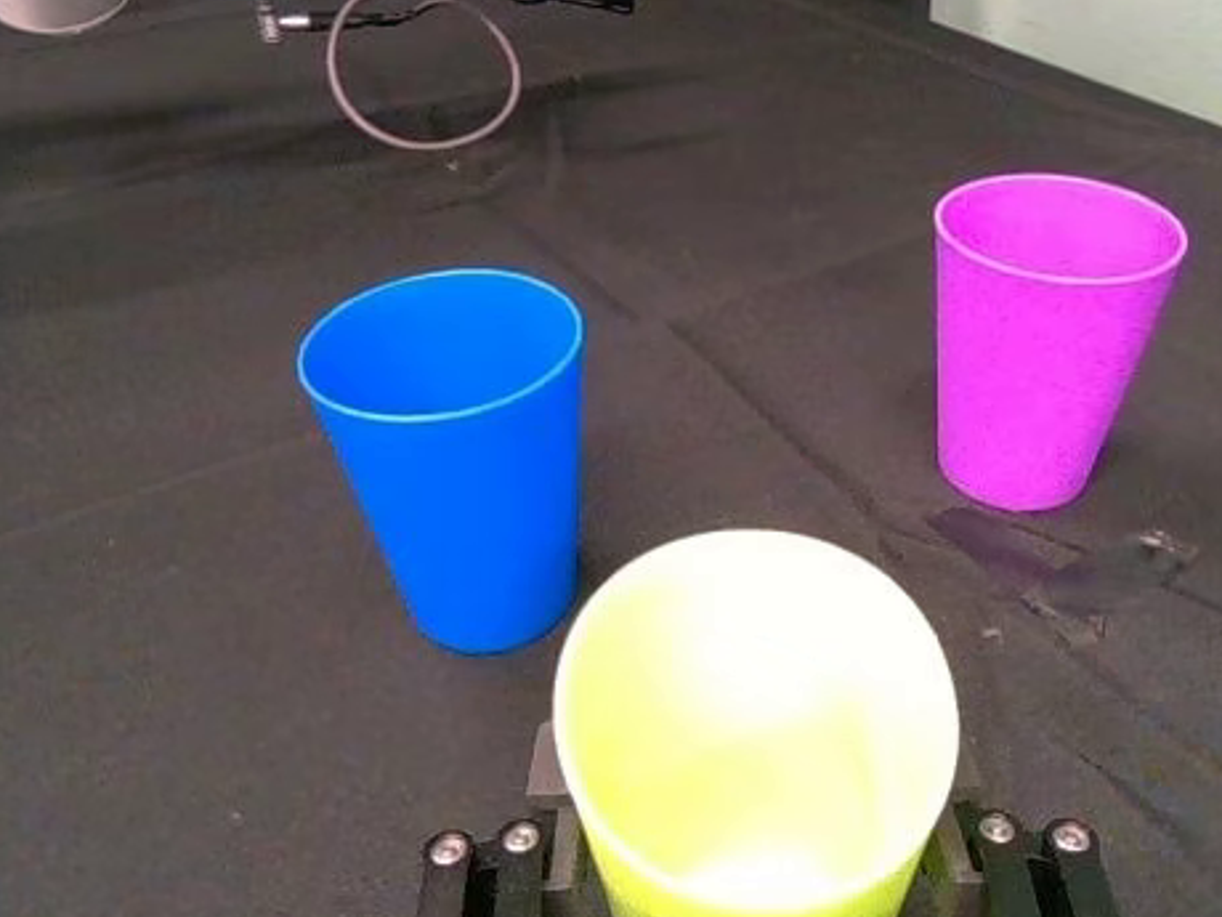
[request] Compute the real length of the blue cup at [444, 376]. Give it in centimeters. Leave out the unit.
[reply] 9.3
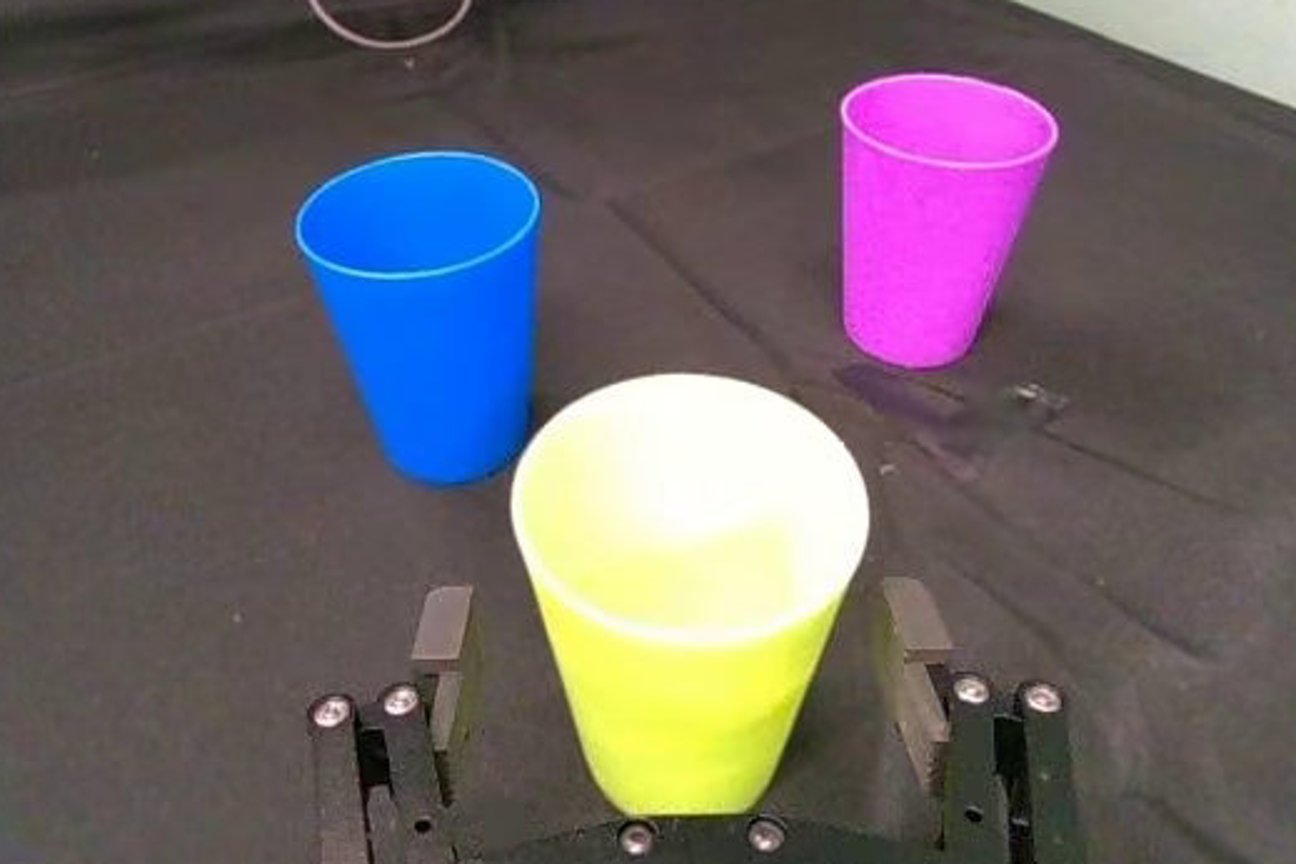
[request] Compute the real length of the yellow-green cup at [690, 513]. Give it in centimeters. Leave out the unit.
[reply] 8.5
